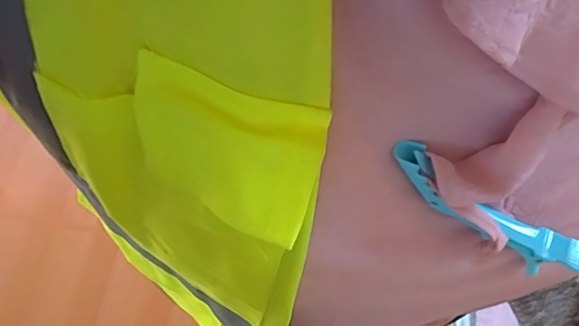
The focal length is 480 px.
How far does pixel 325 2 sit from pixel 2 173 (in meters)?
1.601

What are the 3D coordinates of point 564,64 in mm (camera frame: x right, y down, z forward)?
(93, -32, 163)

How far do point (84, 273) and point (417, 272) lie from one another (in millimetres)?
1400

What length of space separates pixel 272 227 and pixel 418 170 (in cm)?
7.1

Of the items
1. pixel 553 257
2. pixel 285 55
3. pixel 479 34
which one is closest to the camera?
pixel 479 34

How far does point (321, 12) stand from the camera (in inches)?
6.12

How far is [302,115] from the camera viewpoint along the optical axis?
17.2 cm

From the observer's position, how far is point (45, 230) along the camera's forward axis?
4.945 feet

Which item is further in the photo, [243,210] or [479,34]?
[243,210]

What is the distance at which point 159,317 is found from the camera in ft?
4.571

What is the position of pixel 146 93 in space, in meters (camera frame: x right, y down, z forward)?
(-0.051, -0.024, 0.179)

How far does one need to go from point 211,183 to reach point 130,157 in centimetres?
4.0

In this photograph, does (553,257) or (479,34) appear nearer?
(479,34)

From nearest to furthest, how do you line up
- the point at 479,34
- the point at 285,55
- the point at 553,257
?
1. the point at 479,34
2. the point at 285,55
3. the point at 553,257

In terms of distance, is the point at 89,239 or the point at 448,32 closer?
the point at 448,32

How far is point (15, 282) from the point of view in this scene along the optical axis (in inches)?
55.06

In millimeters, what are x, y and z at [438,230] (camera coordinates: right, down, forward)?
(73, 33, 229)

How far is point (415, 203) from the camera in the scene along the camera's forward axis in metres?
0.221

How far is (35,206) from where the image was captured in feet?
4.987

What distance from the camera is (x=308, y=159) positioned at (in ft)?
0.566

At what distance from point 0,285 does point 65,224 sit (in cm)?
25.0

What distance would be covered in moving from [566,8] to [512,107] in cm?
4.7

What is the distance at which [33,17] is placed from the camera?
0.524ft
